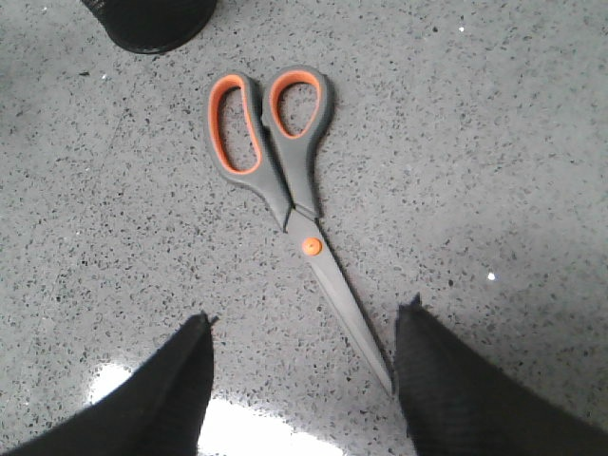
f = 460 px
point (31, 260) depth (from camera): 11.0 inches.
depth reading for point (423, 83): 10.6 inches.
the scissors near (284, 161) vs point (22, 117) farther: Point (22, 117).
